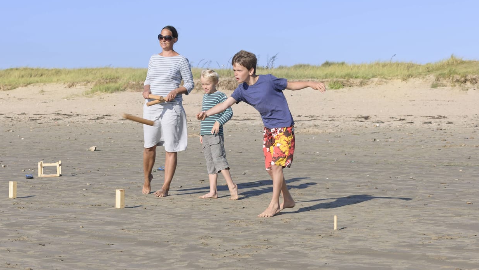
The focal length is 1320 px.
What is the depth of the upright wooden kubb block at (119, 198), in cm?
1284.3
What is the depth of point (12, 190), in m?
13.91
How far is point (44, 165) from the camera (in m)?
17.37
